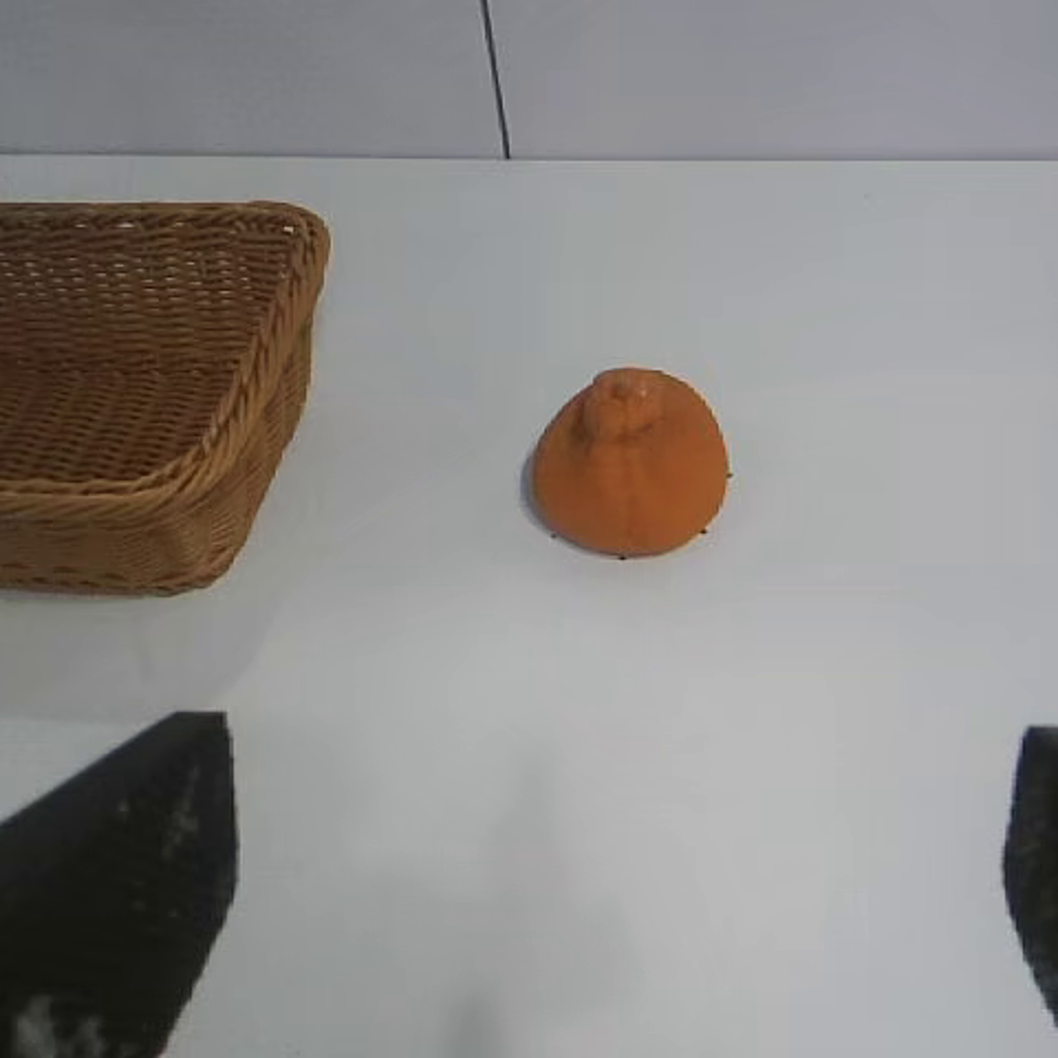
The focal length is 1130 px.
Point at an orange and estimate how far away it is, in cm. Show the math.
Position in the image: (631, 463)
Opposite edges: (591, 551), (677, 378)
Span in the image = √((677 − 591)² + (551 − 378)²) = 193 px
Actual span ≈ 8.4 cm
Distance from the camera = focal length × actual span / span in the image = 1130 × 8.4 / 193 = 49.2 cm
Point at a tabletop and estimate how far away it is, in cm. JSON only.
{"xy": [904, 397], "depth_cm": 53.4}
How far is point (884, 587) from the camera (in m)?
0.453
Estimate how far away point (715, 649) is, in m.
0.433
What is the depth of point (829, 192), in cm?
66.4
